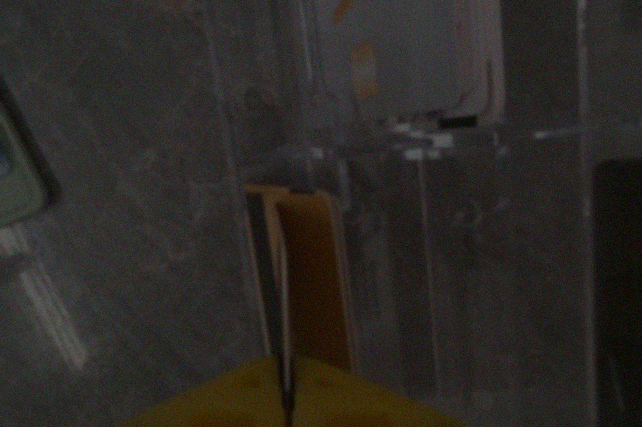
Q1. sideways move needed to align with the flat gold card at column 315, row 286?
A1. Right 5 millimetres

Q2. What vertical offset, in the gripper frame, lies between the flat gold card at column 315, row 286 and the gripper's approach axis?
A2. Up 10 millimetres

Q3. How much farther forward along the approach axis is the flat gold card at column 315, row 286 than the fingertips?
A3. 20 millimetres

